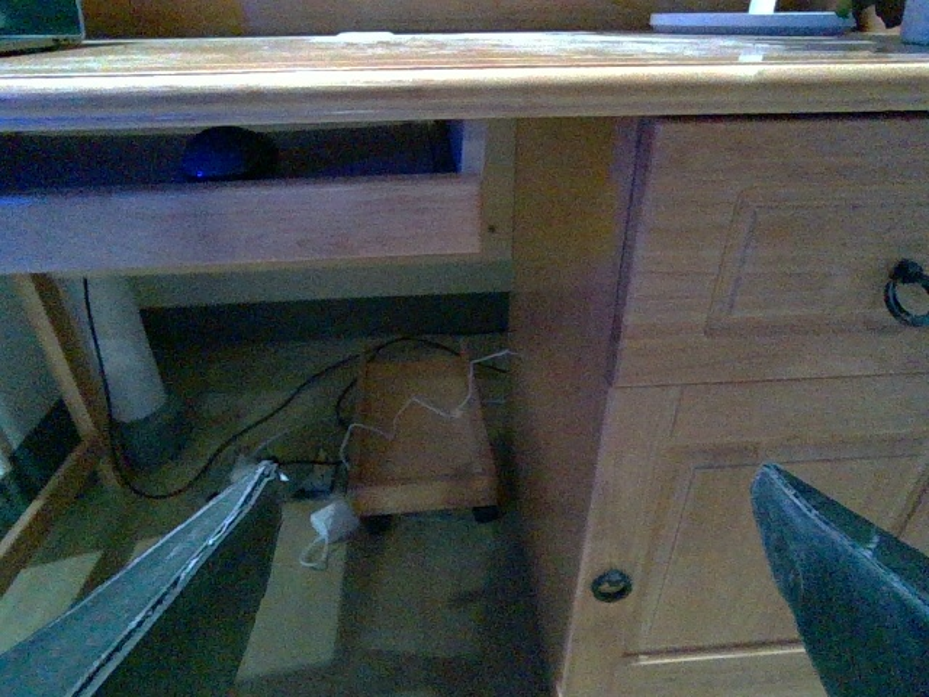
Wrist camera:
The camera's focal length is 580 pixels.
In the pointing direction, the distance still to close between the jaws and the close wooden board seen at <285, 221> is 0.257 m.
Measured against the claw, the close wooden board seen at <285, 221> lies left.
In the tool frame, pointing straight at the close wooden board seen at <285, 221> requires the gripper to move down.
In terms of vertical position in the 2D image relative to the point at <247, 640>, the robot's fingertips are further up.
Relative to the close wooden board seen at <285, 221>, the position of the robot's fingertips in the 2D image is lower.
